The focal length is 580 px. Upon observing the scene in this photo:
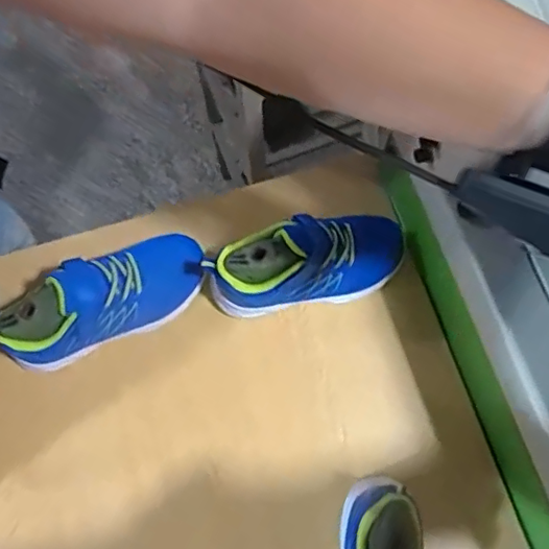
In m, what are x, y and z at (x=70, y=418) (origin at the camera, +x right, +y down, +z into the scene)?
(-0.193, 0.136, 0.564)

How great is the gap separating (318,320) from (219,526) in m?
0.215

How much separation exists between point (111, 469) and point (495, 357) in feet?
1.195

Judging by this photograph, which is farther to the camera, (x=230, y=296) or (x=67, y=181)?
(x=67, y=181)

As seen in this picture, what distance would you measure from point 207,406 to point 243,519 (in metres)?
0.109

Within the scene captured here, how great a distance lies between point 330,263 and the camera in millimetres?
539

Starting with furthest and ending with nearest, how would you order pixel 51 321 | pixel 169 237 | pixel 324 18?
pixel 169 237 > pixel 51 321 > pixel 324 18

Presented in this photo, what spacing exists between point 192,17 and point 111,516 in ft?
1.486

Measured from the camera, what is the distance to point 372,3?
10.11 inches

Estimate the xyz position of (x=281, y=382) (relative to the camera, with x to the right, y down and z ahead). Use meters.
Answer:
(0.007, 0.108, 0.586)

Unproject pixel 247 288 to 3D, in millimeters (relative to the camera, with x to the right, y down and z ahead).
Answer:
(-24, 13, 536)

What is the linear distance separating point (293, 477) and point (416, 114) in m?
0.389

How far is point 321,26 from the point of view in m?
0.265

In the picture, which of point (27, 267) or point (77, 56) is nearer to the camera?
point (27, 267)

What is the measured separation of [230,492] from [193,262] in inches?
8.62

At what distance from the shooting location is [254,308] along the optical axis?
1.848 feet

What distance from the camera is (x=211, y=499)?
1.807ft

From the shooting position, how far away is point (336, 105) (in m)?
0.292

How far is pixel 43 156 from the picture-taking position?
59.38 inches

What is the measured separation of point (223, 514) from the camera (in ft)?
1.794

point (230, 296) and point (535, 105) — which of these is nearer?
point (535, 105)

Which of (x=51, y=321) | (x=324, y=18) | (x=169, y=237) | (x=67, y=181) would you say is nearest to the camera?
(x=324, y=18)

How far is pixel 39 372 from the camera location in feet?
1.875
